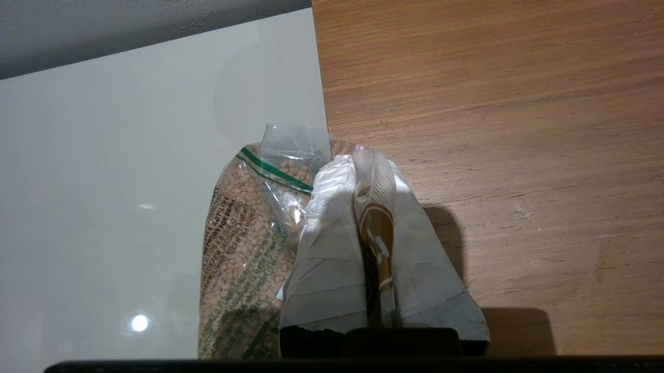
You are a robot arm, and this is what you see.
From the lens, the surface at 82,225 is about 27.4 cm away.
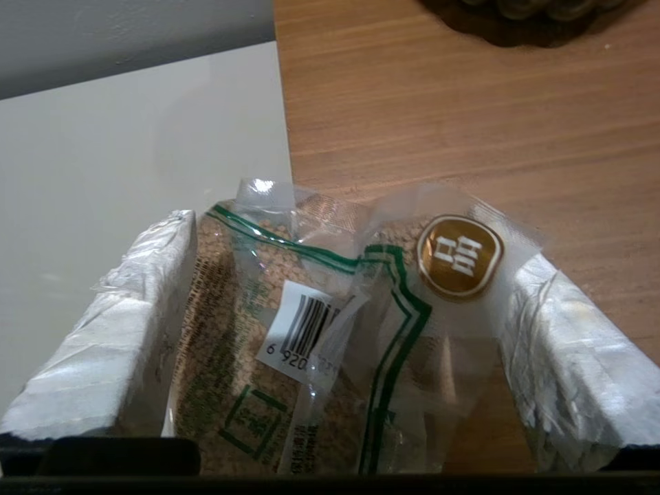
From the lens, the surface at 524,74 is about 17.2 cm away.
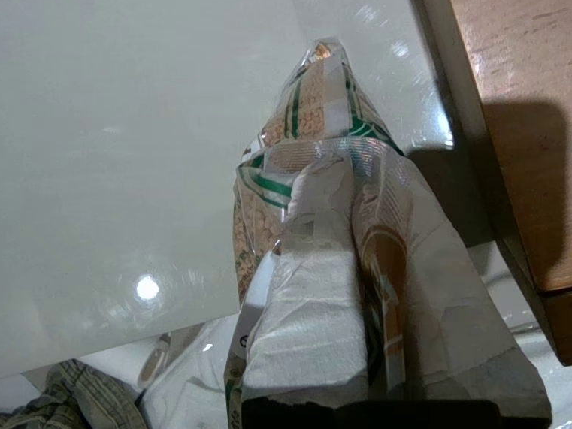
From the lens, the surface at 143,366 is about 53.9 cm away.
